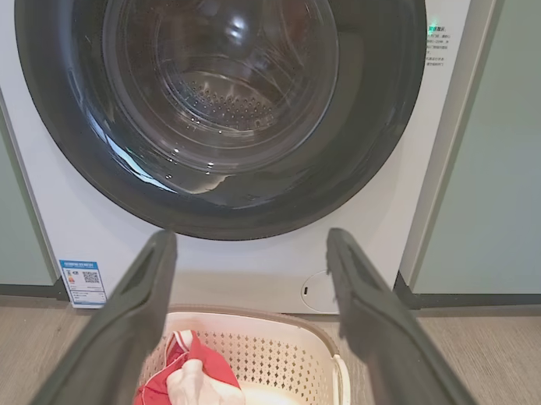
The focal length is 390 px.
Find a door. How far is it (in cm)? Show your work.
Location: (223, 73)
Edge pixels: (27, 82), (419, 82)
Size in pixels = 419 - 27 = 392 px
Real size ≈ 48.1 cm
Distance from the camera = focal length * real size / size in pixels = 390 * 48.1 / 392 = 47.9 cm
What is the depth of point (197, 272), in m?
0.680
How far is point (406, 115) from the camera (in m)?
0.472
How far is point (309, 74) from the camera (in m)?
0.514
